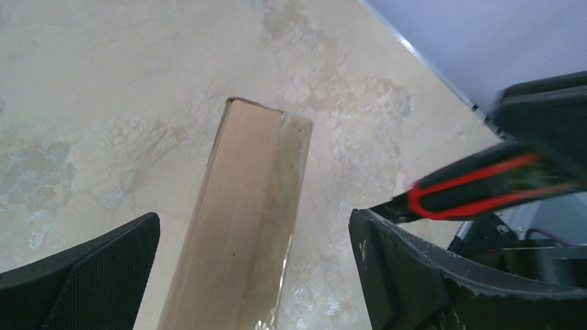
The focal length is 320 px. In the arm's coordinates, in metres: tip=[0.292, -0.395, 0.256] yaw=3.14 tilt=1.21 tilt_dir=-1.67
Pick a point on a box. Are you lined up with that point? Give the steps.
Box: pixel (226, 285)
Spot straight below the gripper: (241, 230)
Gap right in the picture ≈ -0.007 m
Gap up in the picture ≈ -0.032 m
Picture right, in the arm's axes = (cos(yaw), sin(yaw)) = (cos(3.14), sin(3.14)) = (-1.000, 0.002)
Picture up, in the arm's axes = (-sin(yaw), cos(yaw)) = (-0.002, -1.000)
Move = gap right × picture right + gap up × picture up = -0.007 × (-1.000, 0.002) + (-0.032) × (-0.002, -1.000) = (0.007, 0.032) m
Goal = tip + move = (0.292, -0.395) + (0.007, 0.032) = (0.299, -0.363) m
Length of the move = √(0.007² + 0.032²) = 0.033 m
Lined up (within 0.02 m)? 0.033 ≥ 0.02, so no
